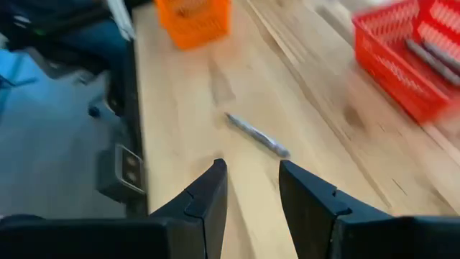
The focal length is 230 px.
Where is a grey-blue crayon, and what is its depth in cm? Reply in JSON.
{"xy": [275, 147], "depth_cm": 25.8}
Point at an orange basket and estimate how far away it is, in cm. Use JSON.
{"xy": [194, 19], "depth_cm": 35.4}
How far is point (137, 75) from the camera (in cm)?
38.5
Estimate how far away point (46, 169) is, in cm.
135.6
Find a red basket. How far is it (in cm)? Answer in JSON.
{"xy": [419, 20], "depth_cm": 29.7}
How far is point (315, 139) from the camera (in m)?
0.261
